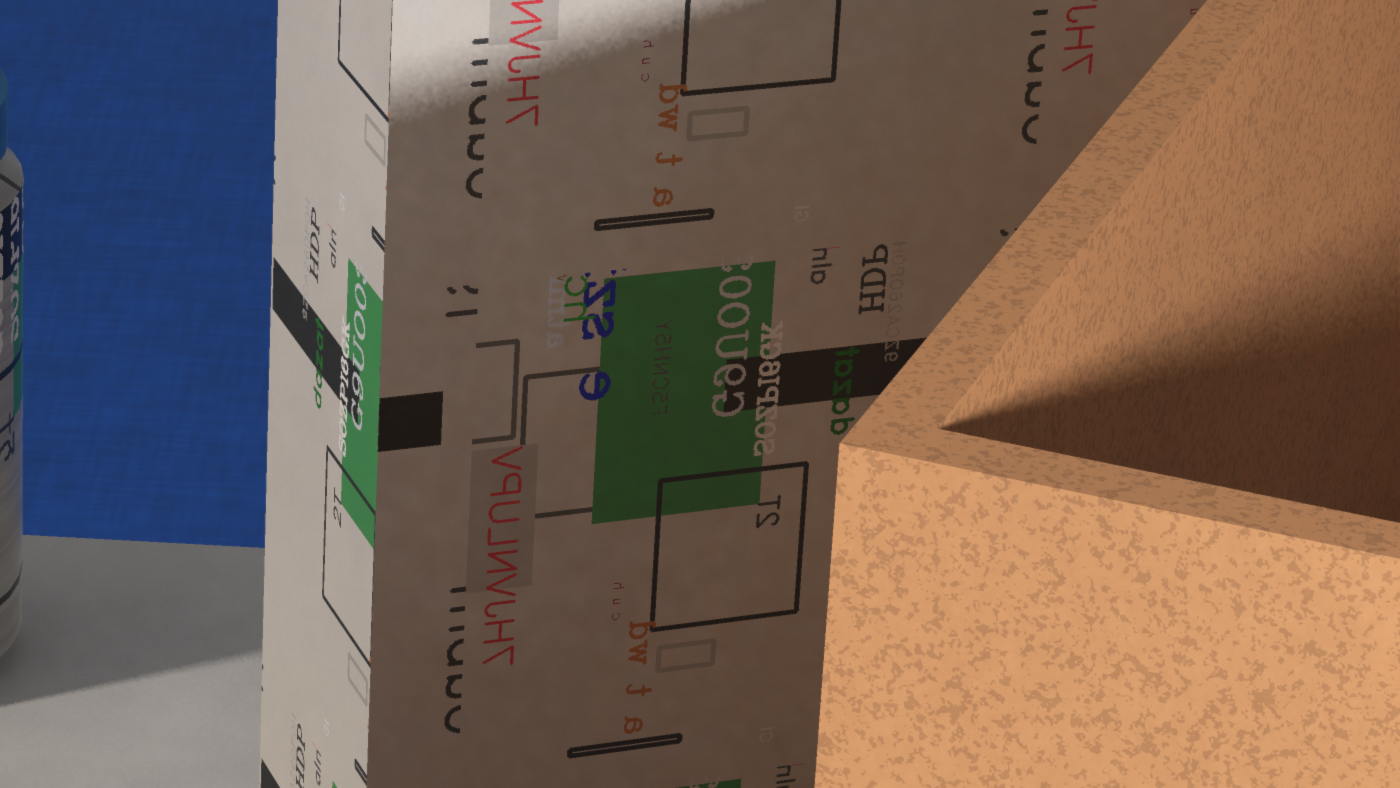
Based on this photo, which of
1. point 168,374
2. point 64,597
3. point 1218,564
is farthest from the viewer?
point 168,374

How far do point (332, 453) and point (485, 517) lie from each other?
3.0 centimetres

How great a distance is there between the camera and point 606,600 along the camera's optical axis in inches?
35.99

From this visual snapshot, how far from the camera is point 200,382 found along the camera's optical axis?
276.3cm

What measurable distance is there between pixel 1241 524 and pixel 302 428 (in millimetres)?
301

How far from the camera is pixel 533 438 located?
0.90 metres

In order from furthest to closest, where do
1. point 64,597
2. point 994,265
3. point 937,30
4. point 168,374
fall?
point 168,374 > point 64,597 > point 937,30 > point 994,265

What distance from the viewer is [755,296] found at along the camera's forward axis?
90.0 centimetres

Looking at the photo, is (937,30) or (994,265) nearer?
(994,265)

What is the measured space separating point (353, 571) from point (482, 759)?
4.0 centimetres

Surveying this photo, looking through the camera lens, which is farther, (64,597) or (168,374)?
(168,374)

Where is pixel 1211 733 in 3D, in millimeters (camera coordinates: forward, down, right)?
(666, 41, 62)

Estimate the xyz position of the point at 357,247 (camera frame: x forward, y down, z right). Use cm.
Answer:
(88.5, -2.3, -5.5)

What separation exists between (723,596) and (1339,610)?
0.28 m

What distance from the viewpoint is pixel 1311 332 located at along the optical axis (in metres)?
0.89

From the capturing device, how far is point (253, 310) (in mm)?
2845

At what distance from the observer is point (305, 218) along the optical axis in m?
0.91

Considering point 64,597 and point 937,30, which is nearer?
point 937,30

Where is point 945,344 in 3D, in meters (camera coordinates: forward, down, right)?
(0.697, -0.006, 0.031)

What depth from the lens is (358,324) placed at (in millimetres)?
889

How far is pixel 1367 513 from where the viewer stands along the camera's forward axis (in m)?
0.97

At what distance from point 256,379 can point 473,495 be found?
1.88 meters

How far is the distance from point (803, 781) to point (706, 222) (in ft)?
0.36
